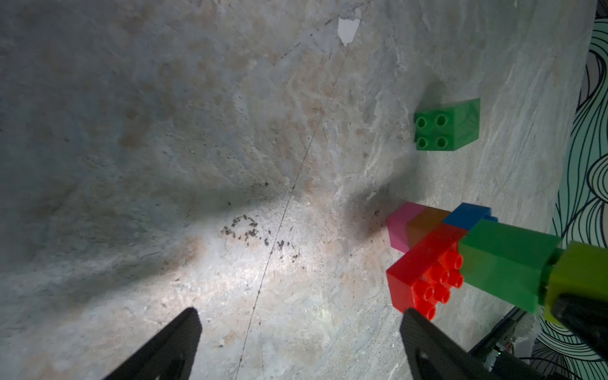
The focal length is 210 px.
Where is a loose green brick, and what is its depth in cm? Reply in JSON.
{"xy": [446, 125], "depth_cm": 16.9}
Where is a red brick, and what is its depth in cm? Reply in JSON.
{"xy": [424, 272], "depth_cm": 13.0}
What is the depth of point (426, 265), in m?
0.134
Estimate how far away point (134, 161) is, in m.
0.100
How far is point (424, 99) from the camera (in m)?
0.191
